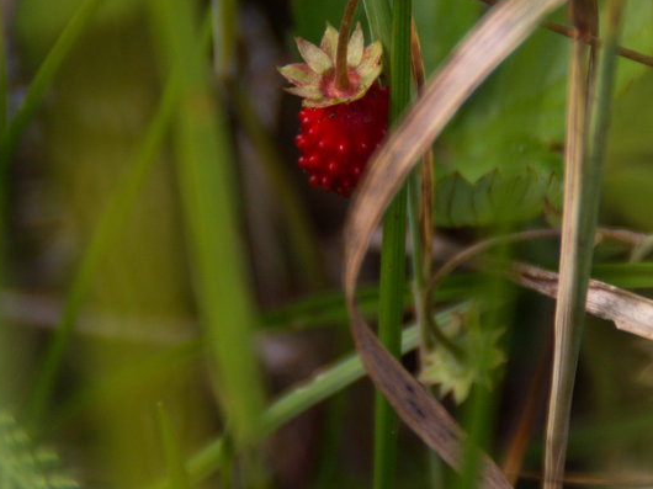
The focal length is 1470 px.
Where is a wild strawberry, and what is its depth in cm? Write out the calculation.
Location: (338, 110)
Endpoints: (336, 31), (336, 192)
Apparent size = 192 - 31 = 161 px
Physical size ≈ 1.5 cm
Depth = focal length · physical size / apparent size = 1470 · 1.5 / 161 = 13.7 cm
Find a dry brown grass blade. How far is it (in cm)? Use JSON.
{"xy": [504, 44], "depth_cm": 11.6}
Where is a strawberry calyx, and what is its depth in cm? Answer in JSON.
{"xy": [329, 70], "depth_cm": 13.9}
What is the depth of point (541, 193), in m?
0.152
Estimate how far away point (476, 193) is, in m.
0.157
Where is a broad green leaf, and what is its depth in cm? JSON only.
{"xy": [541, 83], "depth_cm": 16.2}
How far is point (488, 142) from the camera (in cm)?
16.0
